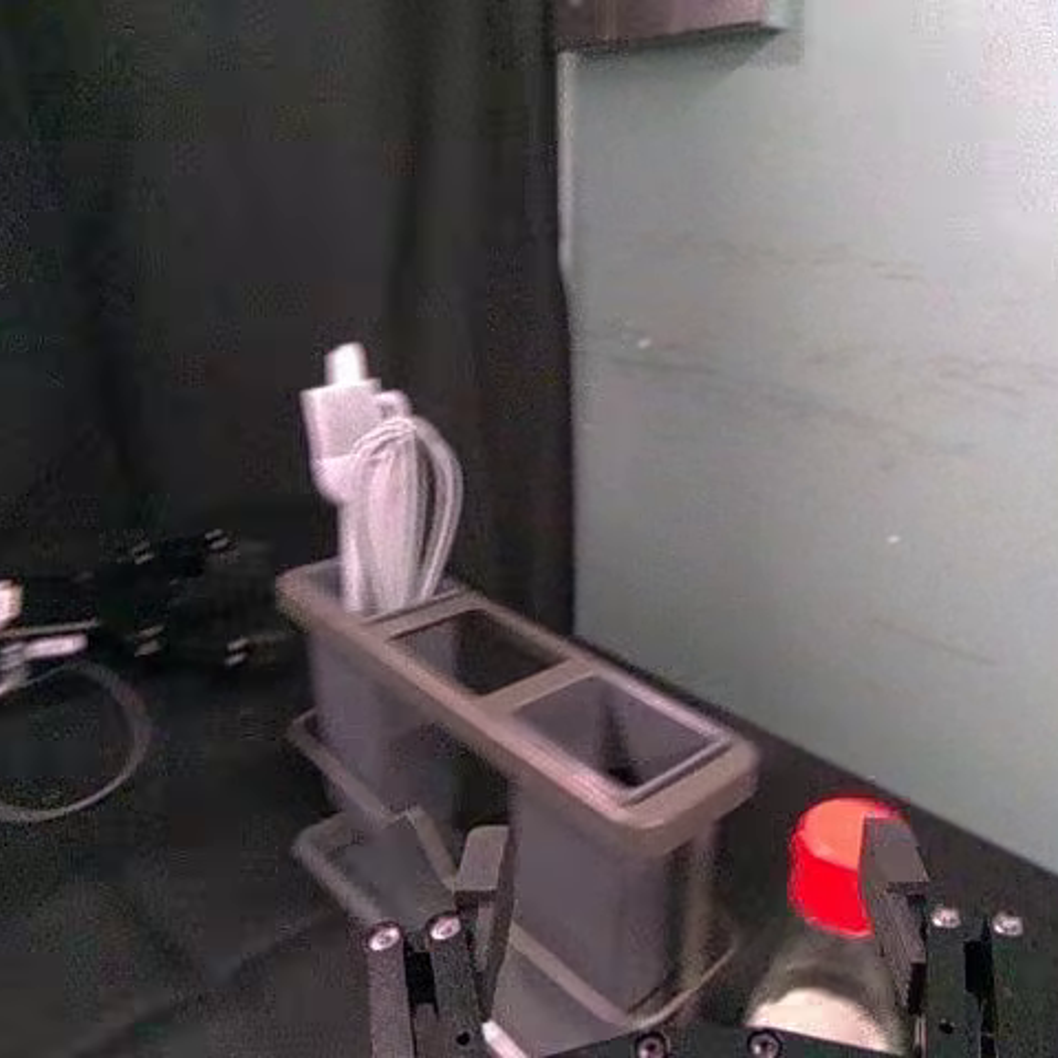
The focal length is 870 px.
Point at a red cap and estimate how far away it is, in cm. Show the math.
Location: (832, 862)
Edges: (817, 926), (860, 798)
Apparent size = √((860 − 817)² + (926 − 798)²) = 135 px
Real size ≈ 3.6 cm
Distance from the camera = focal length × real size / apparent size = 870 × 3.6 / 135 = 23.2 cm
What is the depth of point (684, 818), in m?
0.262
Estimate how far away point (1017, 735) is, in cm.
77.8
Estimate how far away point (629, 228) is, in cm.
93.2
